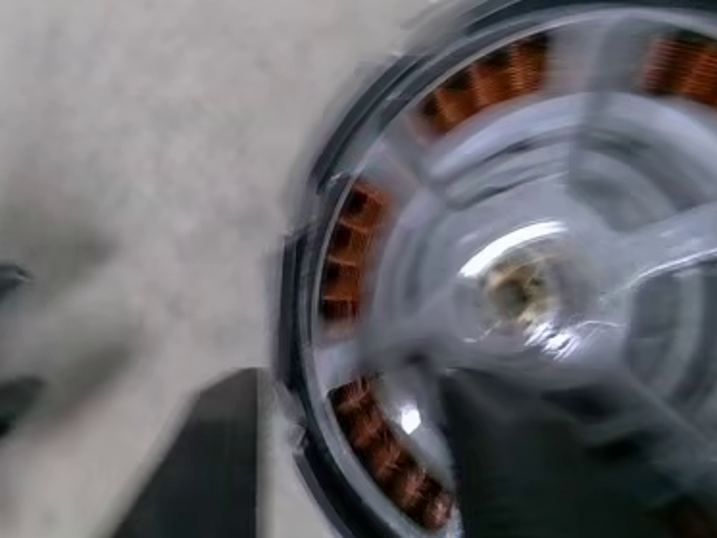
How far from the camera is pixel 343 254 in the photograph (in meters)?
0.119

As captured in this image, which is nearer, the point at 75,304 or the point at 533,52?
the point at 533,52

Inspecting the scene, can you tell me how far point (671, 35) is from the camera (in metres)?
0.100

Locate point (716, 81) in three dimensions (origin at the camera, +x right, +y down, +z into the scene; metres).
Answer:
(0.043, -0.023, 0.100)

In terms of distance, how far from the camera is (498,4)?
0.111 m

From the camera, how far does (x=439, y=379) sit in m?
0.111

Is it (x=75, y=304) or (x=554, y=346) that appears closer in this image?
(x=554, y=346)

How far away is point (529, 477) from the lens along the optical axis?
0.252 ft

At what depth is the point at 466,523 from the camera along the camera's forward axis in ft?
0.262

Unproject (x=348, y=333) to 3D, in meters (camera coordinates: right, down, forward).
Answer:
(-0.002, 0.010, 0.118)

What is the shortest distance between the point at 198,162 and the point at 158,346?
0.141ft

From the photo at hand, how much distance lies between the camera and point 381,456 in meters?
0.110

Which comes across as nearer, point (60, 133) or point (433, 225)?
point (433, 225)

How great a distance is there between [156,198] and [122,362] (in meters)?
0.040

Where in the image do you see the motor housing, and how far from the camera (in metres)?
(600, 289), 0.108 metres

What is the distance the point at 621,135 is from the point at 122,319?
0.388 ft

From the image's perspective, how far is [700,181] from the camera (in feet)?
0.338
